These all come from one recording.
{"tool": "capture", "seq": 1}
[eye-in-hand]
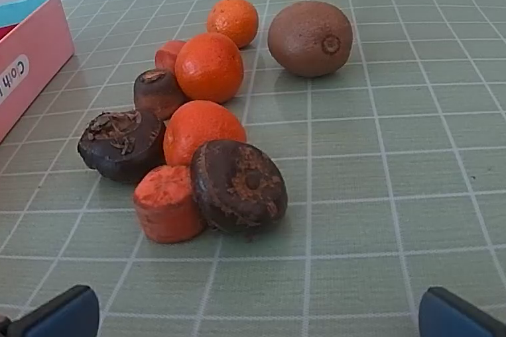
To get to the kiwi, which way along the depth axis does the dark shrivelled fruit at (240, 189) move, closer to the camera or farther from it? farther
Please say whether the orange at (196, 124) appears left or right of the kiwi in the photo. left
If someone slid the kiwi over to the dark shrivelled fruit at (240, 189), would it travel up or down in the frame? down
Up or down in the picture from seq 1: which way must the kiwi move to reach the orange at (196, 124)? down
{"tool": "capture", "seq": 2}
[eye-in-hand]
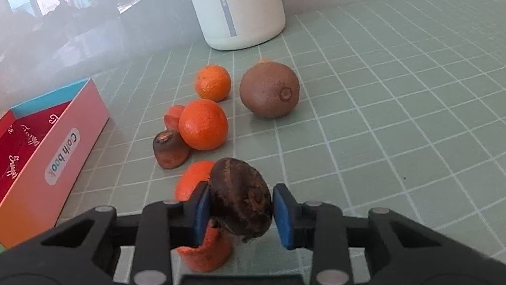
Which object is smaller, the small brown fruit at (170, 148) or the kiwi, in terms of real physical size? the small brown fruit
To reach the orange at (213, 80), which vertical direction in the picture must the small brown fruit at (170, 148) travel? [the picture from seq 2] up
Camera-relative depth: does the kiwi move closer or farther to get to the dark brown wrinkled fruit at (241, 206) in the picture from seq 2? closer
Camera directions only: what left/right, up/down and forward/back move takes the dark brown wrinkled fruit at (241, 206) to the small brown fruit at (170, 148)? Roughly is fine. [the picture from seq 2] left 0.06 m / up 0.01 m / forward 0.13 m
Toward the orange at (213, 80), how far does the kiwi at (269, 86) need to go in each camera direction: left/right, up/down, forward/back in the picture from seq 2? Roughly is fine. left 0.05 m / up 0.01 m / forward 0.06 m
